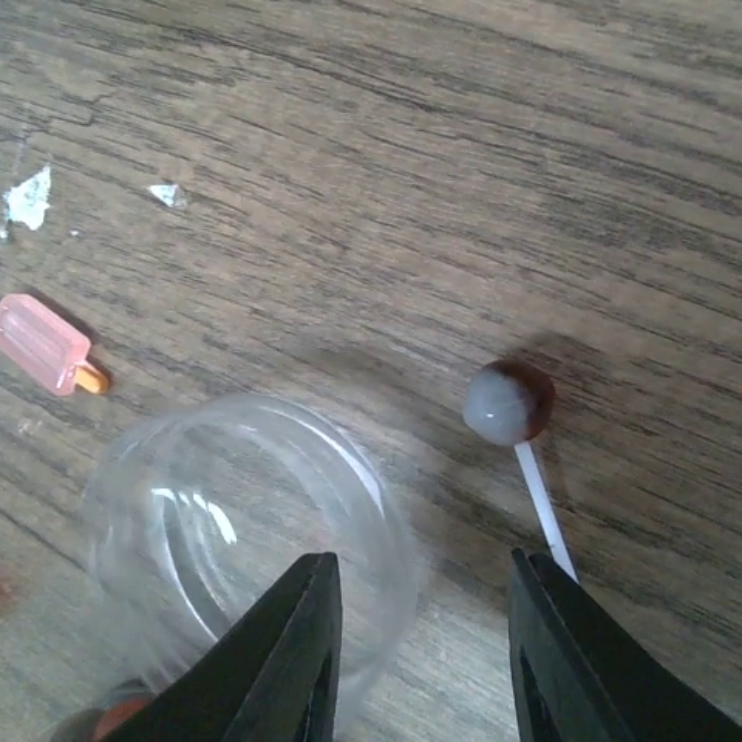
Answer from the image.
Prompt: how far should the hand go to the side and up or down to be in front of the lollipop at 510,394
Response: Approximately 13 mm right and 29 mm up.

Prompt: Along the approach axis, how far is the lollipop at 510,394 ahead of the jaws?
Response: 12 mm or so.

